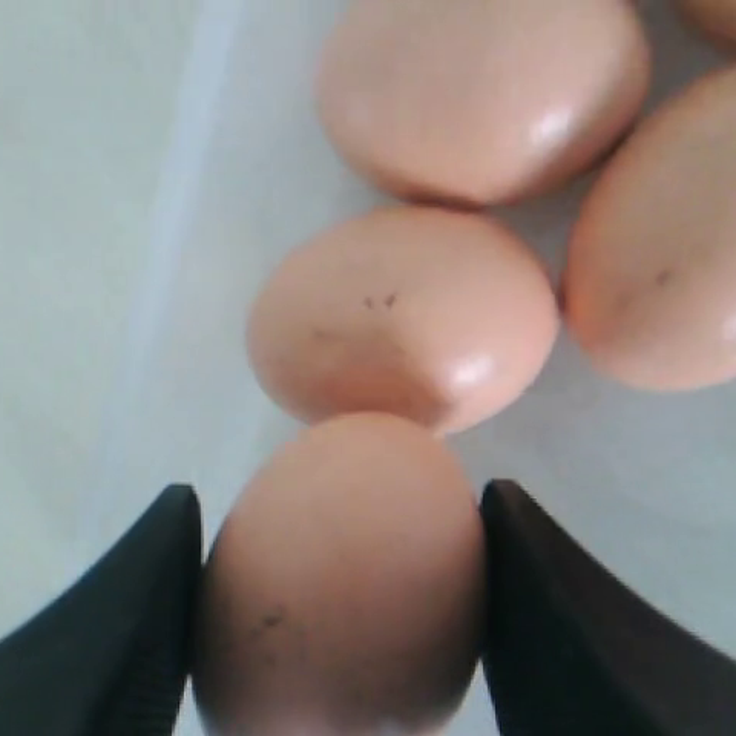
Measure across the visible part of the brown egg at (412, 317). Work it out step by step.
Real size ~ 5.4 cm
Opposite edges: (255, 305), (557, 329)
Size in the image = sqrt((557 - 255)**2 + (329 - 305)**2) = 303 px
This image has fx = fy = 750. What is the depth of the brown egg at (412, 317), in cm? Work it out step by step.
Depth = focal length * real size / size in the image = 750 * 5.4 / 303 = 13.4 cm
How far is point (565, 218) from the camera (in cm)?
16.2
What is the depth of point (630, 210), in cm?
11.8
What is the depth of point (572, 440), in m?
0.164
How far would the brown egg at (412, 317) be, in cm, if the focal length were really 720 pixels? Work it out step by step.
Depth = focal length * real size / size in the image = 720 * 5.4 / 303 = 12.8 cm
